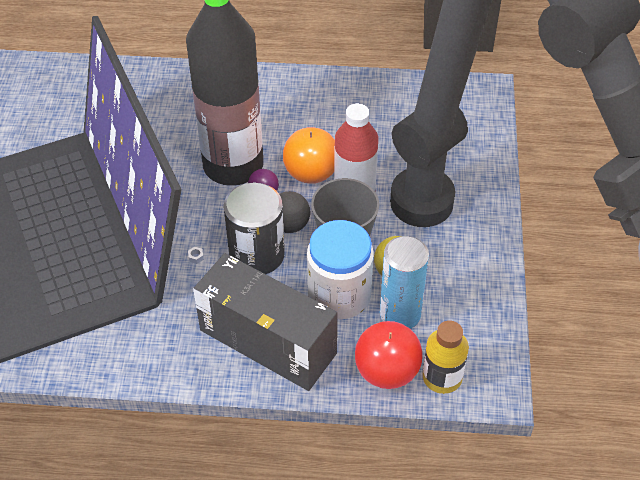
Depth reading at the spot at (248, 315)? 1.23 m
What's the range from the camera to the can at (403, 280)? 1.24 m
So how far away from us is the ball at (294, 211) in this picture? 1.39 m
Give me the depth of the bottle at (356, 147). 1.37 m
please estimate depth for the spot at (62, 83) 1.61 m
What's the camera depth reading for the spot at (144, 459)? 2.17 m
